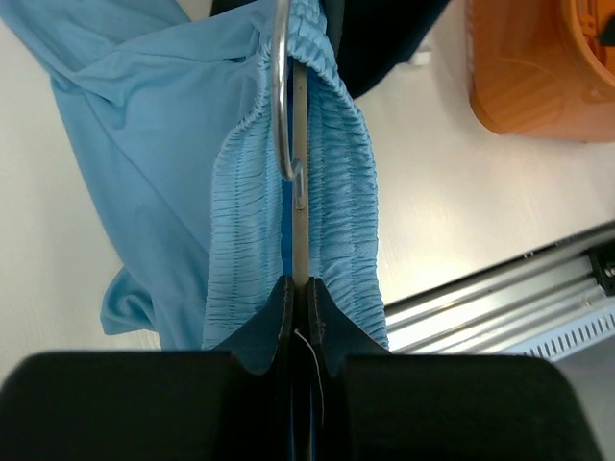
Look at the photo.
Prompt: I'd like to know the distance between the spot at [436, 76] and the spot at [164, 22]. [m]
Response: 0.324

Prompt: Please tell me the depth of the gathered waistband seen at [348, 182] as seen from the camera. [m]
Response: 0.165

